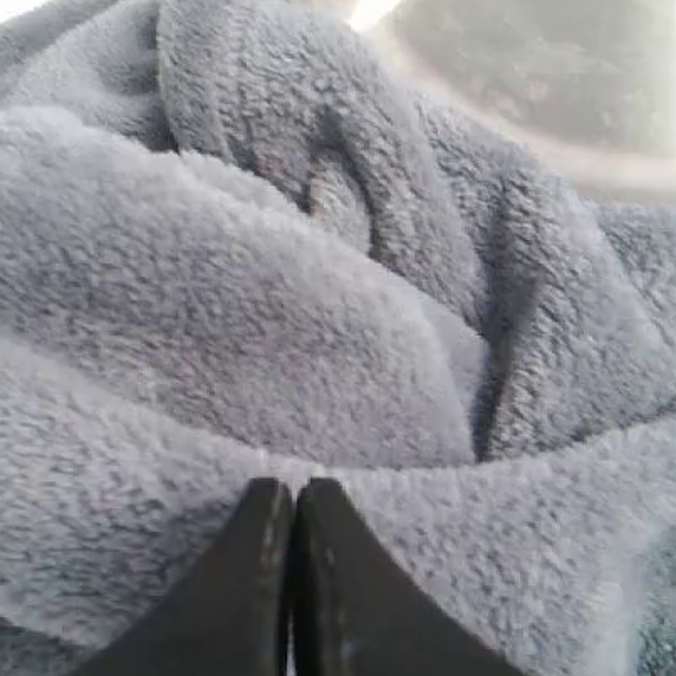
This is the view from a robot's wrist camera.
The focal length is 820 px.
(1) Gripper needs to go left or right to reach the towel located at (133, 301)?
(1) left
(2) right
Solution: 1
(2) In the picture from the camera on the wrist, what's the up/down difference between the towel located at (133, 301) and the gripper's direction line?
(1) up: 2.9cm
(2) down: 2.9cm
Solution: 1
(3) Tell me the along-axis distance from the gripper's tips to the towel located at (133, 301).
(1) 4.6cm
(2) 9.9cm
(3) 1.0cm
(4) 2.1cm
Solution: 1
